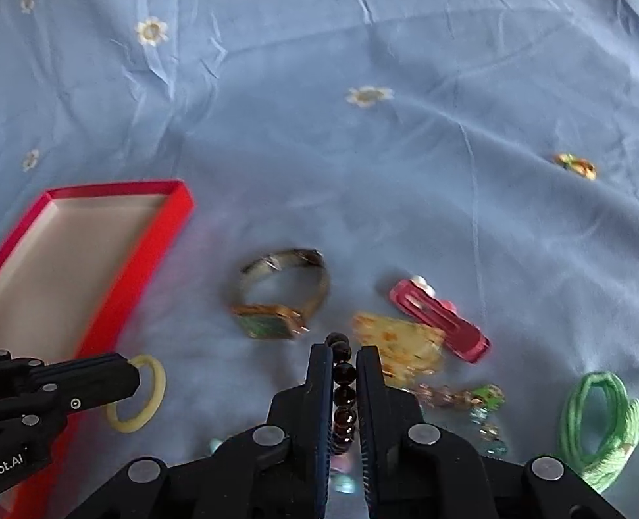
Operator: How much further away from here is the spot at pixel (x=341, y=180) than the spot at pixel (x=154, y=505) (centimeters)? Number only.
Robot: 23.0
Operator: How much further away from here is the spot at pixel (x=553, y=121) than the spot at pixel (x=239, y=459) (centimeters)? Number only.
Robot: 21.3
Operator: How much further away from here is the spot at pixel (x=147, y=121) than the spot at pixel (x=92, y=314) (centimeters)? Number only.
Robot: 21.4
Operator: depth from camera for the spot at pixel (x=485, y=247)
Measure in centimeters. Number only.
Robot: 21.0
Operator: Give me the direct distance from the spot at pixel (x=341, y=180) to the spot at pixel (x=553, y=121). Measure in centimeters. Number only.
Robot: 18.6
